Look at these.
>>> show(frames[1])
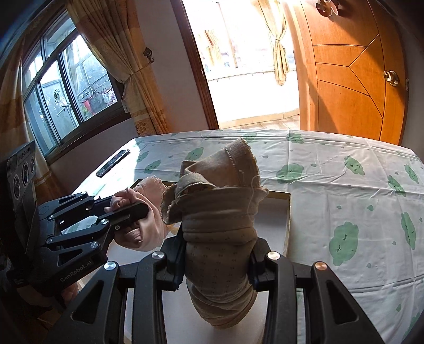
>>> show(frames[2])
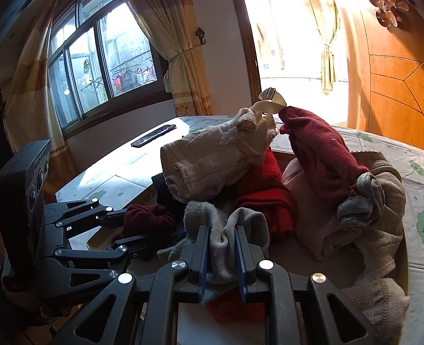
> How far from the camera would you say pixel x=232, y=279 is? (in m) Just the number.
0.092
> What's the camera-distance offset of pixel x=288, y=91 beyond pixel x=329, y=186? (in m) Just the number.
2.159
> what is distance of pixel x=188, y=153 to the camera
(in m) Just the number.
0.162
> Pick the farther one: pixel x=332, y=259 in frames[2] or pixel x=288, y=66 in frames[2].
pixel x=288, y=66 in frames[2]
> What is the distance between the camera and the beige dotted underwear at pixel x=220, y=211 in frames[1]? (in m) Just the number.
0.084
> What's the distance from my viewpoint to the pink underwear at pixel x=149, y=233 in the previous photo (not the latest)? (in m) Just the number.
0.135
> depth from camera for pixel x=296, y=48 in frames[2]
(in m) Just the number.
1.899
